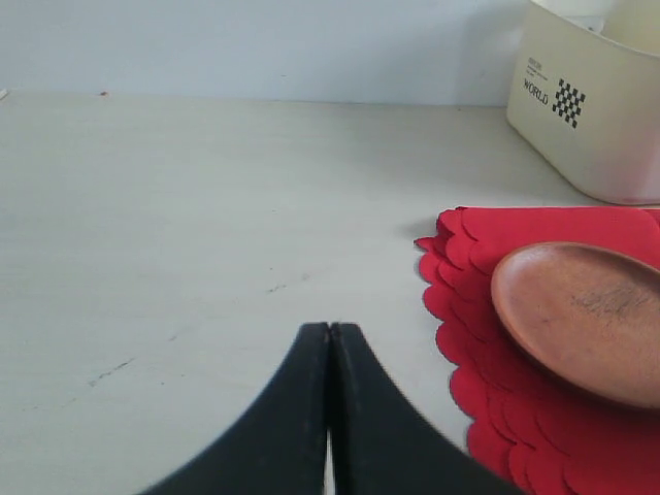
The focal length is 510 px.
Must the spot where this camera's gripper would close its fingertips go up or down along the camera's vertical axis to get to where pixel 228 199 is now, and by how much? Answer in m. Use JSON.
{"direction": "up", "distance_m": 0.055}

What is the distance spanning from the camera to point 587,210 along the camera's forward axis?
0.475 meters

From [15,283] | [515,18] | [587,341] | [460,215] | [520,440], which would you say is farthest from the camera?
[515,18]

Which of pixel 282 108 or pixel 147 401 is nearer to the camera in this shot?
pixel 147 401

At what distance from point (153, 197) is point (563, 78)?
408 mm

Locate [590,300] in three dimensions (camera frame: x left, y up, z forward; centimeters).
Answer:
(-18.7, -5.4, 36.6)

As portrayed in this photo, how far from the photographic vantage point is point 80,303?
36.3cm

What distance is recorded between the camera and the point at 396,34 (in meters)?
0.635

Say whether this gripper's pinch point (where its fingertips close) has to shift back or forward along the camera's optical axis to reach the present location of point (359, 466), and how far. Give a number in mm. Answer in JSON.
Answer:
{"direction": "back", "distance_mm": 55}

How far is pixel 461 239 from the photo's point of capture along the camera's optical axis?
0.426 m

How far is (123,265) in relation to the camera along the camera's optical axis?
396 millimetres

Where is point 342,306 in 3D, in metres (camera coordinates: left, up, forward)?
(-0.011, -0.059, 0.366)

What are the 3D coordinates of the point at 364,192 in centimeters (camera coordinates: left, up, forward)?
(-3.5, 3.1, 49.3)

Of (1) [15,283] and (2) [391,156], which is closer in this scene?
(1) [15,283]

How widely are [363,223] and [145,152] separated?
0.257 m

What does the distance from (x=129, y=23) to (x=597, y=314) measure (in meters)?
0.593

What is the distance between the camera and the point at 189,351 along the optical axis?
33.0 cm

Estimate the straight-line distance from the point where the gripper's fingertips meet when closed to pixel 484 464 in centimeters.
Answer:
18.9

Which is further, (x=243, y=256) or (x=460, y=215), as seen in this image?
(x=460, y=215)

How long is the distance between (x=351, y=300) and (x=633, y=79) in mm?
293

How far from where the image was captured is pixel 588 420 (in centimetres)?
29.0

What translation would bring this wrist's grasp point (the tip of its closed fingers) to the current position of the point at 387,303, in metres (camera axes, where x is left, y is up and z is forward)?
(-0.041, -0.026, 0.249)

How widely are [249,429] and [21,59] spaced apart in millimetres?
727

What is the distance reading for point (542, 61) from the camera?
0.533 m

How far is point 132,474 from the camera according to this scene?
26.4 cm

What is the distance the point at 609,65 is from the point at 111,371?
1.463ft

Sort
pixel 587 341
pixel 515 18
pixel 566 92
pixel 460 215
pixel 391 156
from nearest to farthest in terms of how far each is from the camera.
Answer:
pixel 587 341 → pixel 460 215 → pixel 566 92 → pixel 391 156 → pixel 515 18
